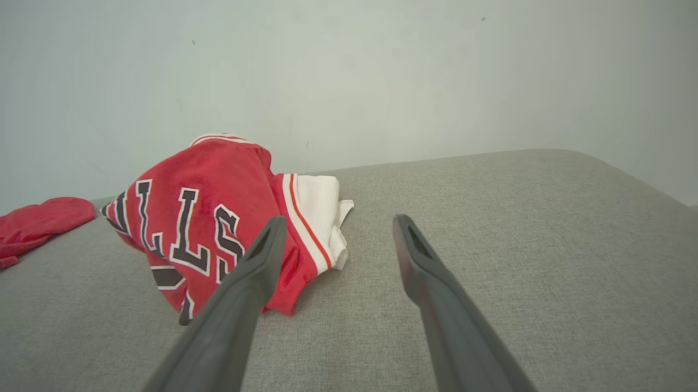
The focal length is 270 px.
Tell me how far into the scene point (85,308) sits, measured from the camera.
0.245 m

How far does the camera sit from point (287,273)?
0.207 m

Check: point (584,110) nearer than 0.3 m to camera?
no

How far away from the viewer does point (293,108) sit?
0.601 m

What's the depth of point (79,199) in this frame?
0.463 m

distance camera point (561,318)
0.182 m

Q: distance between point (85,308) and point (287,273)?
0.212 m

